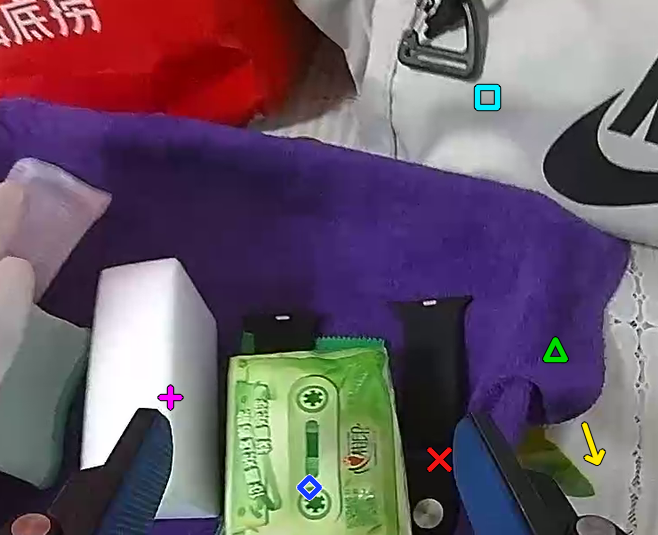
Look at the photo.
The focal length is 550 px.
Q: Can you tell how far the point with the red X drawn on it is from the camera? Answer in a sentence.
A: The point with the red X drawn on it is at a depth of 17.9 centimeters.
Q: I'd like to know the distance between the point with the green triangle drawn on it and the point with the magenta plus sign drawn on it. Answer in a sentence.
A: The point with the green triangle drawn on it and the point with the magenta plus sign drawn on it are 12.2 centimeters apart.
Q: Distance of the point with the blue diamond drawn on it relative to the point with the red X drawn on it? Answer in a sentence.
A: The real-world distance between the point with the red X drawn on it and the point with the blue diamond drawn on it is approximately 5.2 centimeters.
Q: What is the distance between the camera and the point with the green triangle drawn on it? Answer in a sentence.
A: The point with the green triangle drawn on it appears at a camera distance of 16.8 centimeters.
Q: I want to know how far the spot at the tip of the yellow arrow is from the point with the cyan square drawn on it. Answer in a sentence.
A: The 3D distance between the spot at the tip of the yellow arrow and the point with the cyan square drawn on it comes to 14.1 centimeters.
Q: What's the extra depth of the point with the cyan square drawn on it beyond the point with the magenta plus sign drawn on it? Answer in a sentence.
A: The camera's distance to the point with the cyan square drawn on it is greater than its distance to the point with the magenta plus sign drawn on it by 3.8 centimeters.
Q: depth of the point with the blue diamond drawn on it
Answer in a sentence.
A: Seen from the camera, the point with the blue diamond drawn on it lies at a depth of 15.1 centimeters.
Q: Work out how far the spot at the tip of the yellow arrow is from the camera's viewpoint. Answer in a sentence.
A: Relative to the camera, the spot at the tip of the yellow arrow sits at a depth of 17.7 centimeters.
